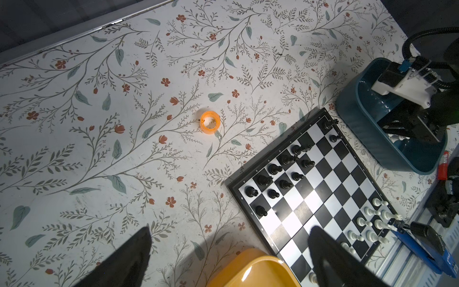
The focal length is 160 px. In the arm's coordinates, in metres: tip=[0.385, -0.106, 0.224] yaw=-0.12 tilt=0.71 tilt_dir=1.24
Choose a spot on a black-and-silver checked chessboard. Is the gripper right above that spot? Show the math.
Black-and-silver checked chessboard: at (327, 199)
Where the gripper would land: (207, 200)
Offset right in the image ≈ 0.242 m
Offset up in the image ≈ -0.004 m
Image right, in the arm's axes = (cos(yaw), sin(yaw)) = (cos(-0.12), sin(-0.12)) = (0.993, -0.120)
Image up, in the arm's axes = (-sin(yaw), cos(yaw)) = (0.120, 0.993)
Move = offset right × image right + offset up × image up = 0.242 × (0.993, -0.120) + (-0.004) × (0.120, 0.993) = (0.240, -0.033) m
Goal = tip + move = (0.385, -0.106) + (0.240, -0.033) = (0.625, -0.139) m
Length of the move = √(0.240² + (-0.033)²) = 0.242 m
Lined up (within 0.02 m)? 0.242 ≥ 0.02, so no
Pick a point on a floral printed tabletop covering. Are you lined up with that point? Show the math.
Floral printed tabletop covering: at (112, 164)
Where the gripper would land: (207, 200)
Offset right in the image ≈ -0.162 m
Offset up in the image ≈ 0.059 m
Image right, in the arm's axes = (cos(yaw), sin(yaw)) = (cos(-0.12), sin(-0.12)) = (0.993, -0.120)
Image up, in the arm's axes = (-sin(yaw), cos(yaw)) = (0.120, 0.993)
Move = offset right × image right + offset up × image up = -0.162 × (0.993, -0.120) + 0.059 × (0.120, 0.993) = (-0.154, 0.078) m
Goal = tip + move = (0.385, -0.106) + (-0.154, 0.078) = (0.231, -0.028) m
Length of the move = √((-0.154)² + 0.078²) = 0.173 m
Lined up (within 0.02 m)? 0.173 ≥ 0.02, so no
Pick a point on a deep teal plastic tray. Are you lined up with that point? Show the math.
Deep teal plastic tray: at (359, 112)
Where the gripper would land: (207, 200)
Offset right in the image ≈ 0.312 m
Offset up in the image ≈ 0.163 m
Image right, in the arm's axes = (cos(yaw), sin(yaw)) = (cos(-0.12), sin(-0.12)) = (0.993, -0.120)
Image up, in the arm's axes = (-sin(yaw), cos(yaw)) = (0.120, 0.993)
Move = offset right × image right + offset up × image up = 0.312 × (0.993, -0.120) + 0.163 × (0.120, 0.993) = (0.329, 0.124) m
Goal = tip + move = (0.385, -0.106) + (0.329, 0.124) = (0.714, 0.018) m
Length of the move = √(0.329² + 0.124²) = 0.352 m
Lined up (within 0.02 m)? 0.352 ≥ 0.02, so no
